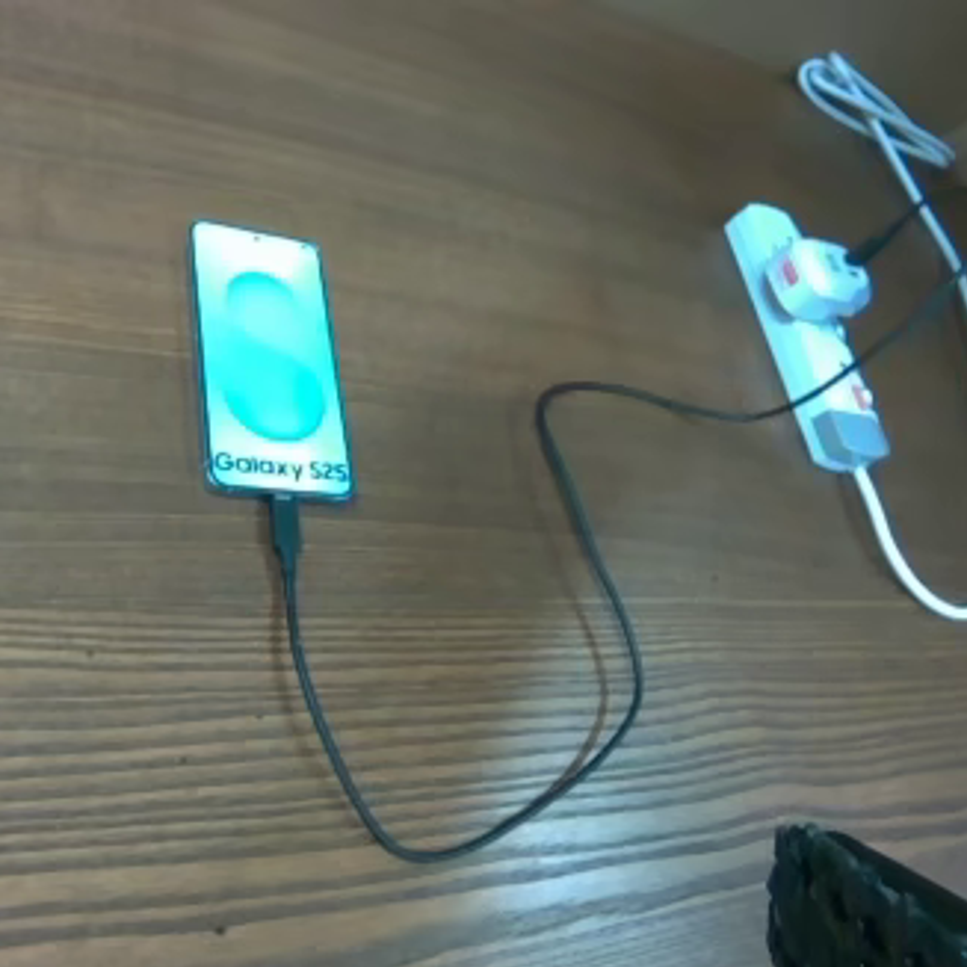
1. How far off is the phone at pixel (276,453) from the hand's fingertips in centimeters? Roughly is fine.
The gap is 34 centimeters.
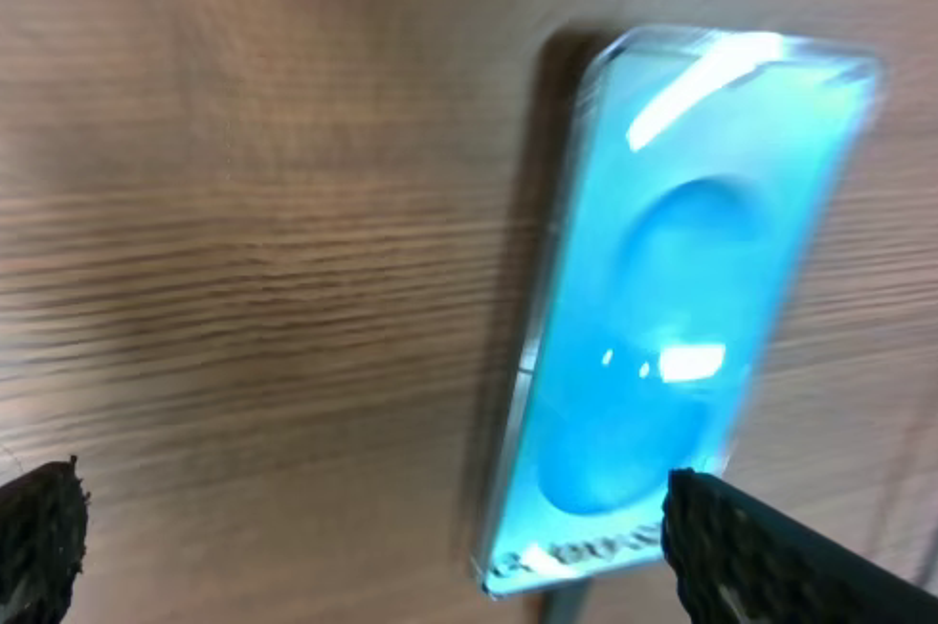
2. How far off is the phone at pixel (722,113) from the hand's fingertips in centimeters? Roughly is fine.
The gap is 10 centimeters.
